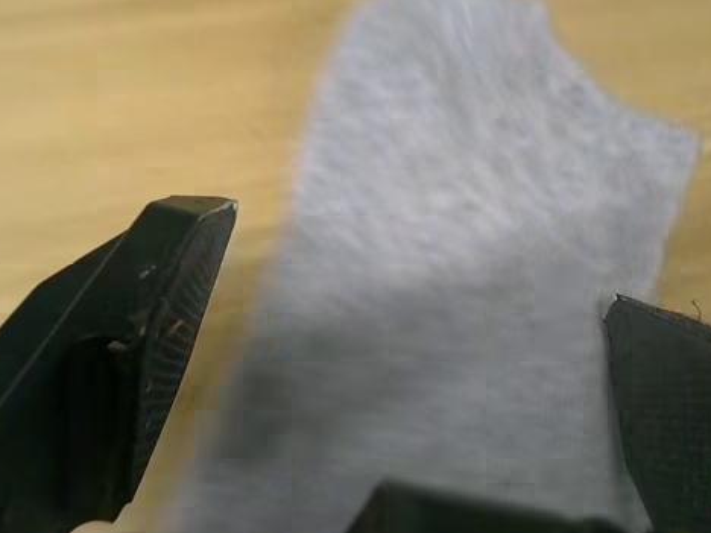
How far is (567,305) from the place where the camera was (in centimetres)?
10.6

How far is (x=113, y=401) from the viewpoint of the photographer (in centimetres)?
6.6

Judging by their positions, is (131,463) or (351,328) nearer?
(131,463)

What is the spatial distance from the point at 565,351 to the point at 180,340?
0.06 m

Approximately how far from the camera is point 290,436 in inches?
3.58

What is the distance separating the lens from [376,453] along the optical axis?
0.09 metres

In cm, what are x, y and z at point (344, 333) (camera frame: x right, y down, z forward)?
(-0.2, 1.1, 10.0)

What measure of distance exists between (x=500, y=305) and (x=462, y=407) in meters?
0.02

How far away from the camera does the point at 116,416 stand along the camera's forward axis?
0.221ft

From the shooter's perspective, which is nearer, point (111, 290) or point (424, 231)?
point (111, 290)

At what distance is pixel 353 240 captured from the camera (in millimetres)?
108

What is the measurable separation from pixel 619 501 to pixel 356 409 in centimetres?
4.5

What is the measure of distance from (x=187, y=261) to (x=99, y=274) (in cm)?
1.0

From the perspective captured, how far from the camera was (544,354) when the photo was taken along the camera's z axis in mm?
101

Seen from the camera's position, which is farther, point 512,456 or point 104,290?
point 512,456

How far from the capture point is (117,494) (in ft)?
0.23

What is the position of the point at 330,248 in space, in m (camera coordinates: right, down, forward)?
(-0.004, -0.003, 0.107)

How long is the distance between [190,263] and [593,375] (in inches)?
2.75

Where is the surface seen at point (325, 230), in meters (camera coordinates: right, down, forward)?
(-0.005, -0.007, 0.109)

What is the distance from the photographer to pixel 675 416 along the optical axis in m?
0.08

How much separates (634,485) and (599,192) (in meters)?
0.06
